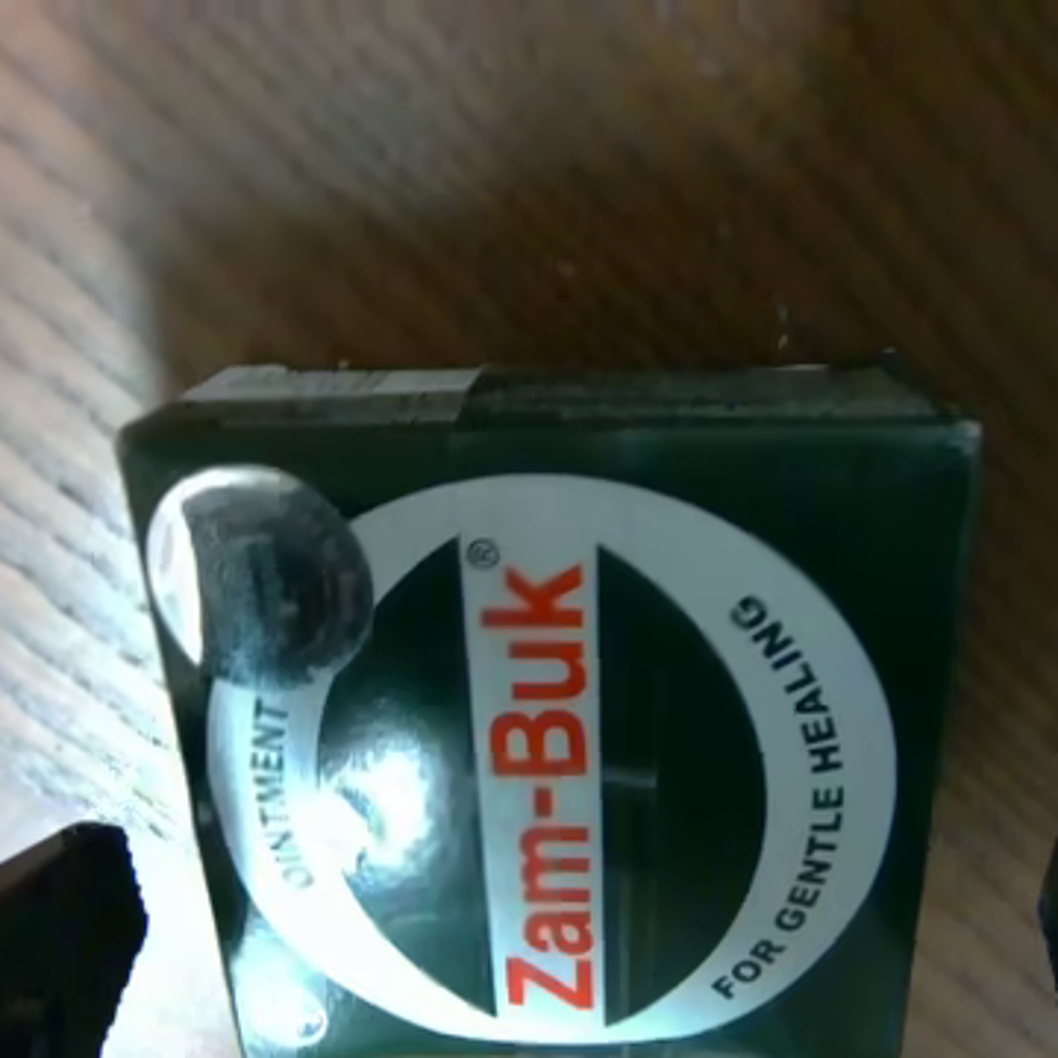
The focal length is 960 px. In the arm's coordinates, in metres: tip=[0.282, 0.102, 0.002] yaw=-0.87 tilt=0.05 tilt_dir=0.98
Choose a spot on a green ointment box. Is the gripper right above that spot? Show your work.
Green ointment box: pixel (565, 812)
Where the gripper would land: (558, 868)
Error right in the image ≈ 0.001 m
Error up in the image ≈ 0.018 m
Image right, in the arm's axes = (cos(yaw), sin(yaw)) = (cos(-0.87), sin(-0.87)) = (0.645, -0.764)
Image up, in the arm's axes = (-sin(yaw), cos(yaw)) = (0.764, 0.645)
Move = error right * image right + error up * image up = 0.001 * (0.645, -0.764) + 0.018 * (0.764, 0.645) = (0.014, 0.011) m
Target = tip + move = (0.282, 0.102) + (0.014, 0.011) = (0.296, 0.113) m
Length of the move = sqrt(0.014^2 + 0.011^2) = 0.018 m
Lined up (within 0.02 m)? 0.018 < 0.02, so yes
